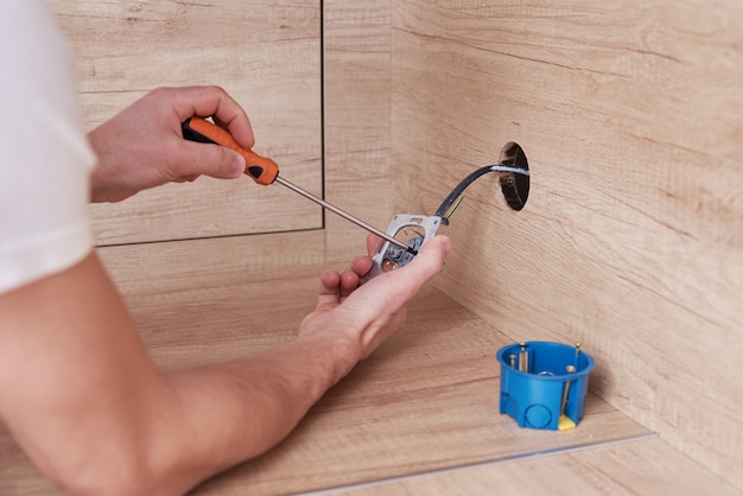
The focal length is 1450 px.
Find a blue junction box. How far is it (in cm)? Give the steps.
Position in the image: (544, 383)
Endpoints: (495, 356), (584, 400)
Span in pixels = sqrt((584 - 495)**2 + (400 - 356)**2) = 99 px
True span ~ 6.9 cm
Distance from the camera = focal length * true span / span in pixels = 1450 * 6.9 / 99 = 101.1 cm
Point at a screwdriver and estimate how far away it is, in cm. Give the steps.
Position in the image: (270, 171)
Endpoints: (186, 121), (414, 254)
Span in pixels = sqrt((414 - 186)**2 + (254 - 121)**2) = 264 px
True span ~ 20.1 cm
Distance from the camera = focal length * true span / span in pixels = 1450 * 20.1 / 264 = 110.4 cm
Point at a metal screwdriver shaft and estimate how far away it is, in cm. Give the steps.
Position in the image: (344, 214)
Endpoints: (275, 178), (416, 253)
Span in pixels = sqrt((416 - 275)**2 + (253 - 178)**2) = 160 px
True span ~ 12.5 cm
Distance from the camera = focal length * true span / span in pixels = 1450 * 12.5 / 160 = 113.3 cm
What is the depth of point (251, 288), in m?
1.337
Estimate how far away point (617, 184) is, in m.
1.034
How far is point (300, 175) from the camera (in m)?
1.395
